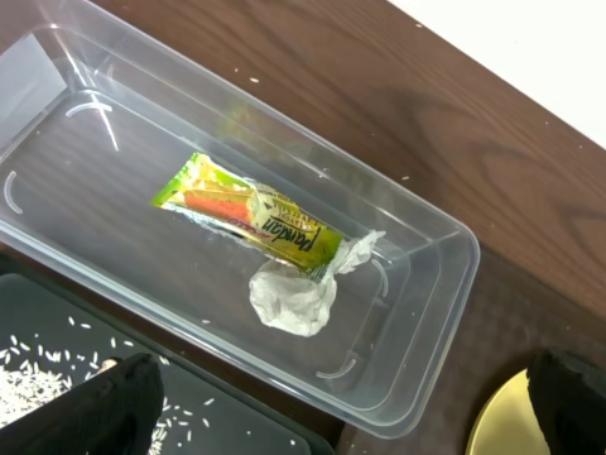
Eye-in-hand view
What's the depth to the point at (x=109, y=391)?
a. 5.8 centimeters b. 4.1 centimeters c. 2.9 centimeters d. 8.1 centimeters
d
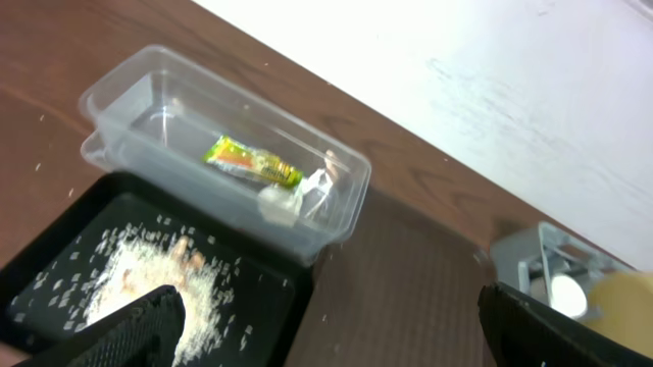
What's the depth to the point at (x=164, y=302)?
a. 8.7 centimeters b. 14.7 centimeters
a
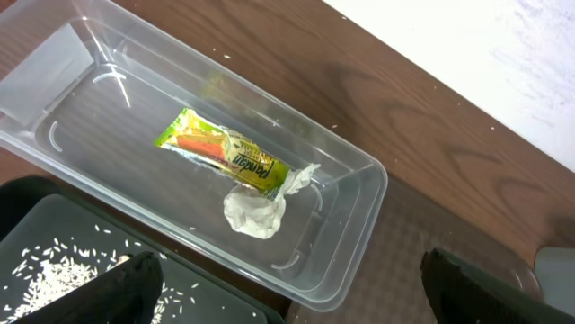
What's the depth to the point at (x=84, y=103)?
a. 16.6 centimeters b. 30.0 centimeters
b
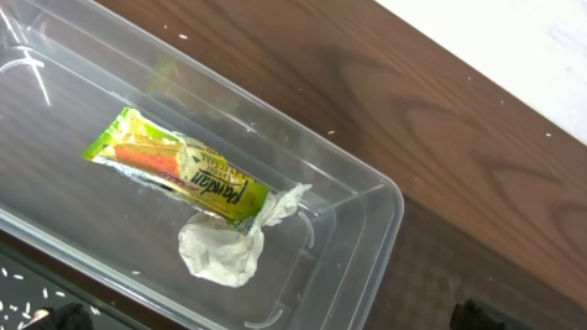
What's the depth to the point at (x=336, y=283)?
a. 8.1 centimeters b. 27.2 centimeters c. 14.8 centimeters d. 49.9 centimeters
b
